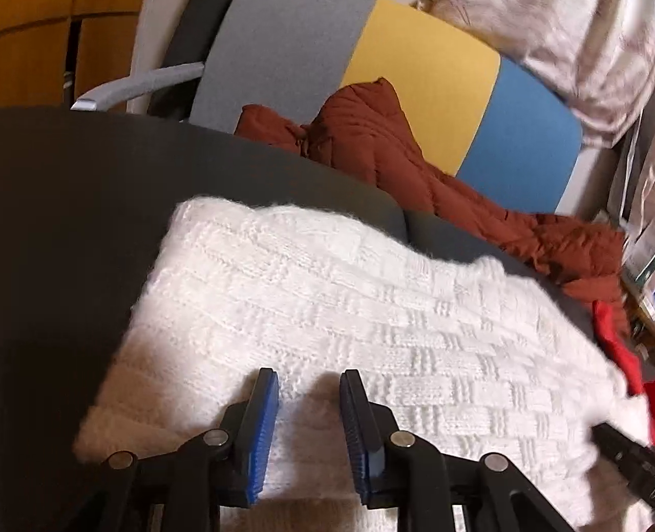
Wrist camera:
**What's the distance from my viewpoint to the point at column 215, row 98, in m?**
Estimated at 0.748m.

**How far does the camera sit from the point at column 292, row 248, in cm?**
Maybe 16.1cm.

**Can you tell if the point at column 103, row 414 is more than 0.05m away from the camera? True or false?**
true

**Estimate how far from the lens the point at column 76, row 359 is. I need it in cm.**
I'd say 10.1cm.

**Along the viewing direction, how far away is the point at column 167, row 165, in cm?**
The depth is 23.7cm.

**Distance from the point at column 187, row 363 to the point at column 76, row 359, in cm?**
Estimated: 5.8cm.

